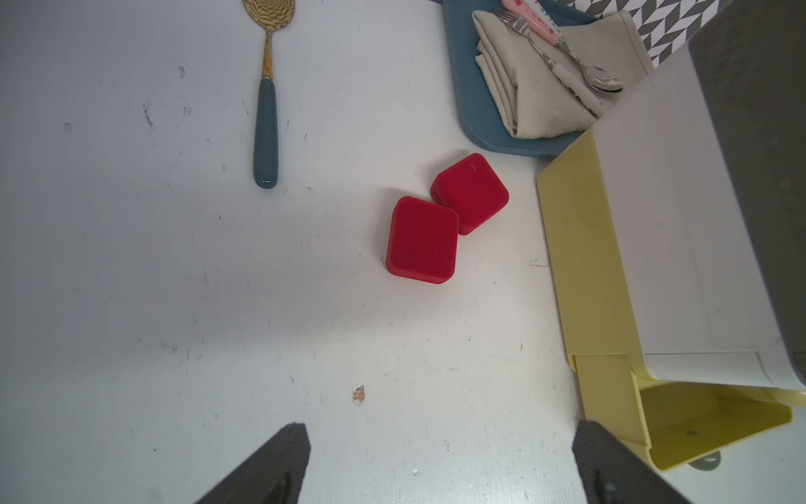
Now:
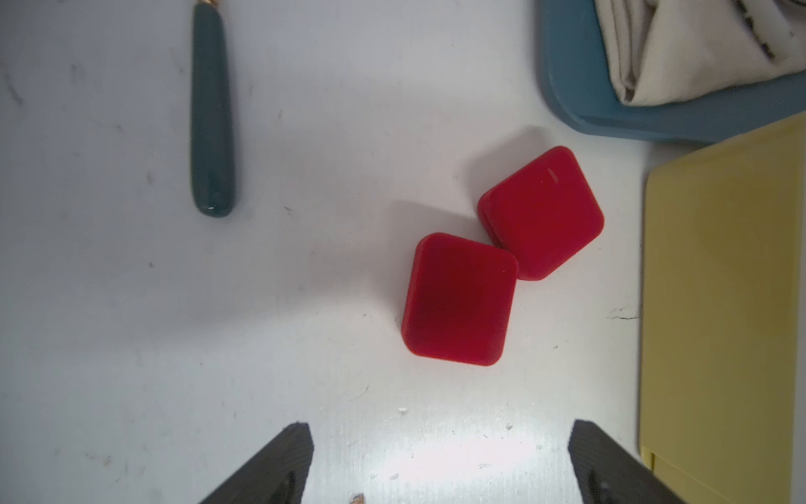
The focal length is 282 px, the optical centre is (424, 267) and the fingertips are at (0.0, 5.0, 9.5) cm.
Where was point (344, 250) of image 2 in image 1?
[345, 214]
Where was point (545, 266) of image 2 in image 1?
[476, 220]
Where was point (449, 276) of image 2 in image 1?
[415, 222]
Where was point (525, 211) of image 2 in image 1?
[459, 187]
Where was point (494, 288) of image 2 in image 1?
[444, 230]
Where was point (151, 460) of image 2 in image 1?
[207, 350]
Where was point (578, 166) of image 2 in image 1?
[488, 164]
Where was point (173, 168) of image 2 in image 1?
[239, 162]
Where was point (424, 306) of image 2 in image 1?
[400, 240]
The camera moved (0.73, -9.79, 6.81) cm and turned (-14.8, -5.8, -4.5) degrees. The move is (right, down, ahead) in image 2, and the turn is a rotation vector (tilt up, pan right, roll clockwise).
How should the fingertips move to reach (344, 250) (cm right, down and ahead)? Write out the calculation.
Match in image 1: (345, 214)
Lens distortion: small
Without the rotation = (345, 214) rotated by (14.8, 5.8, 4.5) degrees = (377, 130)
Disparity in y = 130 - 250 = -120 px
Pixels from centre = 130 - 267 = -137 px
Depth = (focal length * move down - pixels from centre * move ahead) / disparity = (282 * (-9.79) - (-137) * 6.81) / (-120) = (-2760.78 - (-932.97)) / (-120) = -1827.81 / (-120) = 15.2 cm
Right of the camera = (x - centre x) * depth / focal length = (344 - 424) * 15.2 / 282 = -4.3 cm
Down from the camera = (y - centre y) * depth / focal length = (250 - 267) * 15.2 / 282 = -0.9 cm
From the fingertips = (right, down, depth) - fingertips = (-4.3, -0.9, 15.2) - (0.0, 5.0, 9.5) = (-4.3, -5.9, 5.7) cm
Between the fingers? no
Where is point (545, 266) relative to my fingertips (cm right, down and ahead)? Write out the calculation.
Match in image 1: (476, 220)
Lens distortion: small
Without the rotation = (476, 220) rotated by (14.8, 5.8, 4.5) degrees = (519, 144)
Disparity in y = 144 - 266 = -122 px
Pixels from centre = 144 - 267 = -123 px
Depth = (focal length * move down - pixels from centre * move ahead) / disparity = (282 * (-9.79) - (-123) * 6.81) / (-122) = (-2760.78 - (-837.63)) / (-122) = -1923.15 / (-122) = 15.8 cm
Right of the camera = (x - centre x) * depth / focal length = (545 - 424) * 15.8 / 282 = 6.8 cm
Down from the camera = (y - centre y) * depth / focal length = (266 - 267) * 15.8 / 282 = -0.1 cm
From the fingertips = (right, down, depth) - fingertips = (6.8, -0.1, 15.8) - (0.0, 5.0, 9.5) = (6.8, -5.1, 6.3) cm
Between the fingers? no
